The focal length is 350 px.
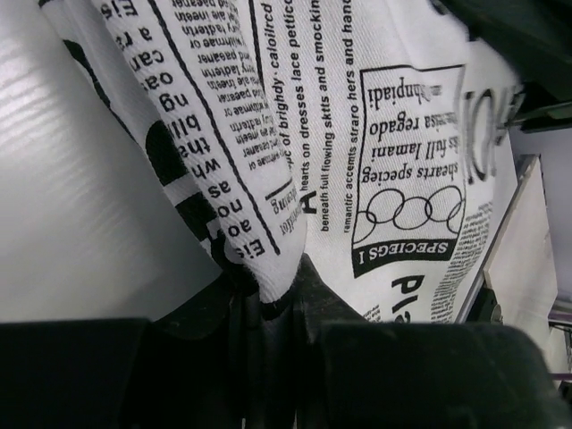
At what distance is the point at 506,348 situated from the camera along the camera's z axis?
32 millimetres

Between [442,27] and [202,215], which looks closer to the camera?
[202,215]

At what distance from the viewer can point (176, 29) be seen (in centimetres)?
8.7

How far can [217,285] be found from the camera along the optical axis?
0.340ft

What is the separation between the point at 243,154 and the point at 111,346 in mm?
71

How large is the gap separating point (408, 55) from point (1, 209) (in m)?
0.14

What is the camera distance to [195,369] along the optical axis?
0.05m

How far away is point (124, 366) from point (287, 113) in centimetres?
10.1

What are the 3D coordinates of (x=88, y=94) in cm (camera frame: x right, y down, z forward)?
(-6.0, -3.8, 10.4)

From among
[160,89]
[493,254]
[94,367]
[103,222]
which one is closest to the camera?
[94,367]

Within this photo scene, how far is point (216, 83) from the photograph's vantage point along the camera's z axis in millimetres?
93

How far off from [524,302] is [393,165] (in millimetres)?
419

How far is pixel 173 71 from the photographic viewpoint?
0.09 metres

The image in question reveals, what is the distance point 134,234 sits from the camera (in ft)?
0.39

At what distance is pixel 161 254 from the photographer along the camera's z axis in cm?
12.4

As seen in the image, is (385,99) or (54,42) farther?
(385,99)

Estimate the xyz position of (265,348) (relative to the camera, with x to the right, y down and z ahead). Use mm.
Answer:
(-6, 35, 96)
